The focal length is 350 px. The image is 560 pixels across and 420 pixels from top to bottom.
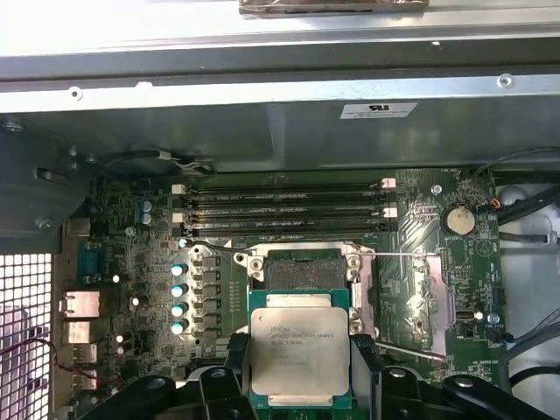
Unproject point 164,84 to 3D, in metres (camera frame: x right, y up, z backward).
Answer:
(-0.036, 0.042, -0.111)

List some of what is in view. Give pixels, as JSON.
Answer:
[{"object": "cpu cover", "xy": [440, 297]}]

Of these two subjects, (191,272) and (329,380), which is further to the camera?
(191,272)

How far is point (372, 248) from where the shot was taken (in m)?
0.253

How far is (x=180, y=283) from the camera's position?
0.831 feet

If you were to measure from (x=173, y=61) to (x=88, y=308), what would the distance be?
0.183 metres

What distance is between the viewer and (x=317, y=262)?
250mm

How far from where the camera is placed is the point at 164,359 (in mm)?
250

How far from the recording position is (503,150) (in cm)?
22.0

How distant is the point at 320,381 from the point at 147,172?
0.598 ft

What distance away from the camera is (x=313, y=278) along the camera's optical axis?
0.249m

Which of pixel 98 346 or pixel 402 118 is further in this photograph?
pixel 98 346

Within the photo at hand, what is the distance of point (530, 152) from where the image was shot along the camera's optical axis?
0.719 feet

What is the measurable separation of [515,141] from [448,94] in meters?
0.121

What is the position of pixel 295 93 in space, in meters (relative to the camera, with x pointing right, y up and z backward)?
(0.006, 0.039, -0.111)

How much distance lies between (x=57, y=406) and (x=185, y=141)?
0.187 metres

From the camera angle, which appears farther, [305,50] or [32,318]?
[32,318]

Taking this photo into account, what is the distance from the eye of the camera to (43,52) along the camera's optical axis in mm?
114
